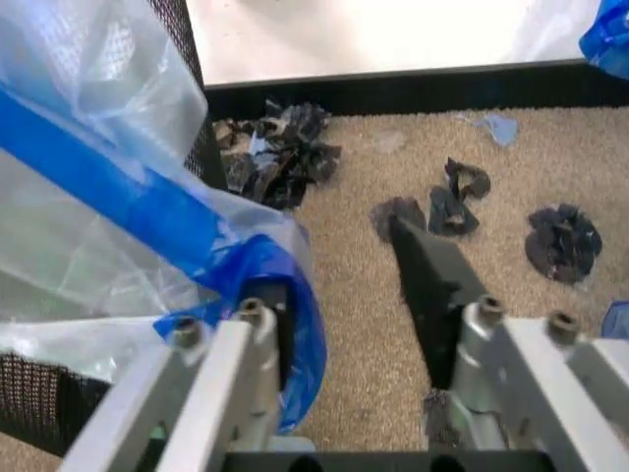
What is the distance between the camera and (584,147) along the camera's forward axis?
1.289 feet

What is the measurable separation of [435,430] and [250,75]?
17.46 inches

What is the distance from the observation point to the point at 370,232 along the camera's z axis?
37.1 centimetres

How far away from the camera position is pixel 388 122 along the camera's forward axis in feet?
1.569

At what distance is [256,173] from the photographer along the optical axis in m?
0.438

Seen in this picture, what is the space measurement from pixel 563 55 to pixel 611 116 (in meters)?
0.090

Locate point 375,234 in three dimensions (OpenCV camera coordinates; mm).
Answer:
(74, -4, 369)

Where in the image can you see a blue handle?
(299, 294)

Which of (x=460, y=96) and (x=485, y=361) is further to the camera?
(x=460, y=96)

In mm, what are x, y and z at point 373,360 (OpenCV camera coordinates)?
(56, 83, 290)

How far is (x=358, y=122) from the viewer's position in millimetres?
490

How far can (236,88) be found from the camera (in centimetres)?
51.0

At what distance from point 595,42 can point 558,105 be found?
16.4 centimetres

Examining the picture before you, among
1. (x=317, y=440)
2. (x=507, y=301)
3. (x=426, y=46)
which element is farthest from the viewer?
(x=426, y=46)

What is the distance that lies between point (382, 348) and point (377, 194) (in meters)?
0.163

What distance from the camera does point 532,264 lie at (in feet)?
1.040

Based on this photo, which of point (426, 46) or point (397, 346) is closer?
point (397, 346)

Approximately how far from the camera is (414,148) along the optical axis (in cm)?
43.9
